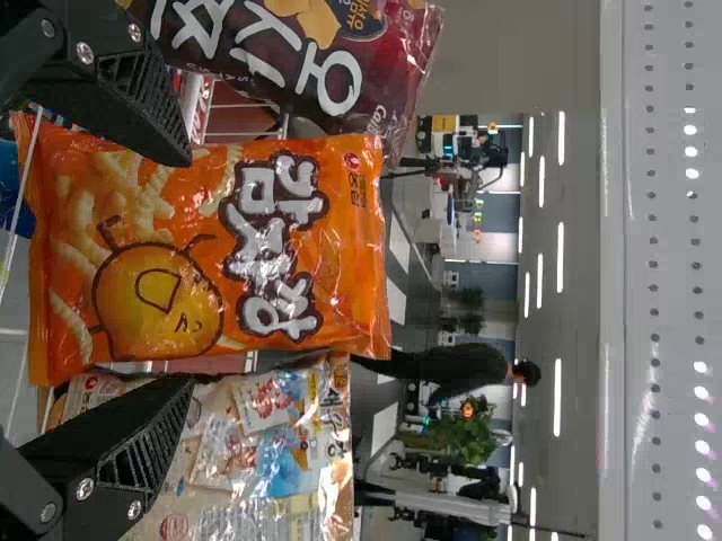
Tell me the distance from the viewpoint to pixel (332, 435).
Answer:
12.1 inches, roughly.
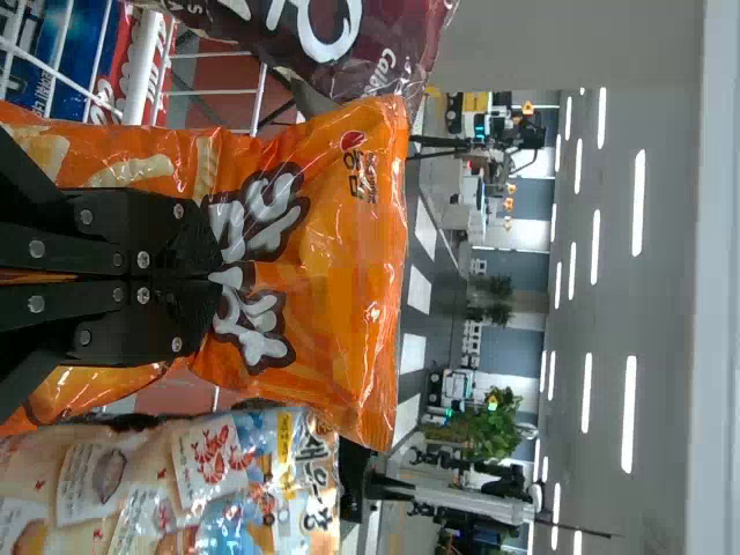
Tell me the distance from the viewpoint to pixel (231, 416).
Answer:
9.0 inches, roughly.
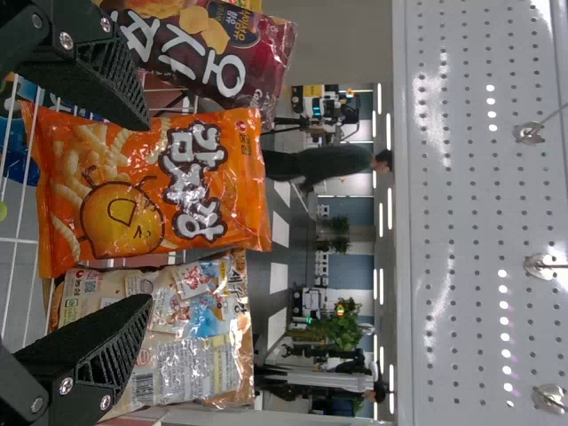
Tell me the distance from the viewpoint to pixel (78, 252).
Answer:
13.2 inches, roughly.
